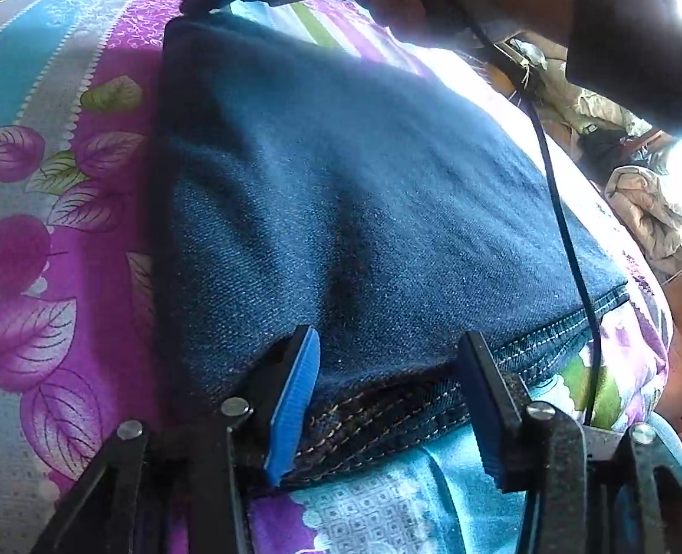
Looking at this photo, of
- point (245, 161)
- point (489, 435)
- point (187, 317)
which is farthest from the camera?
point (245, 161)

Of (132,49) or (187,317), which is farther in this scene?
(132,49)

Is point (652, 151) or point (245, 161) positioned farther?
point (652, 151)

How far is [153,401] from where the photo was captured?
0.319ft

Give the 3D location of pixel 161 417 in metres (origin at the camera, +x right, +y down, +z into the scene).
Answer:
(-0.056, 0.043, 0.095)

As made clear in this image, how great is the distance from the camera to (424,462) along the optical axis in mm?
116

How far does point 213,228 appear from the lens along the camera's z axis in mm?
127

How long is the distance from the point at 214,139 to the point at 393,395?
0.441 ft

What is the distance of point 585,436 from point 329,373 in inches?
3.06

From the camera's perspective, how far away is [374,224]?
0.158 metres

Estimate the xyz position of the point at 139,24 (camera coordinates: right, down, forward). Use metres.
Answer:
(-0.190, -0.217, 0.225)

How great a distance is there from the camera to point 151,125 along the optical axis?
167mm

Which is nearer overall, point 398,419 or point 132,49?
point 398,419

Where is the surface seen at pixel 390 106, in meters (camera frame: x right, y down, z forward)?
(0.034, -0.123, 0.239)

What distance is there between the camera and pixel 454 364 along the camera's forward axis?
12.4 cm

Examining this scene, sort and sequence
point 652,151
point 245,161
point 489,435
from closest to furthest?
point 489,435 < point 245,161 < point 652,151

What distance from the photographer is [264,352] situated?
10.9cm

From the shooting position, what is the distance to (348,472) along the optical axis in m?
0.108

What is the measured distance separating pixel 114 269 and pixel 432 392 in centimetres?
12.4

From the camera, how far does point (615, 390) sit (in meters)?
0.186

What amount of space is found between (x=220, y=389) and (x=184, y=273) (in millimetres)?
41

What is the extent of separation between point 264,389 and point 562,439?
0.069m

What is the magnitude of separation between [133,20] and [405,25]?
0.842ft
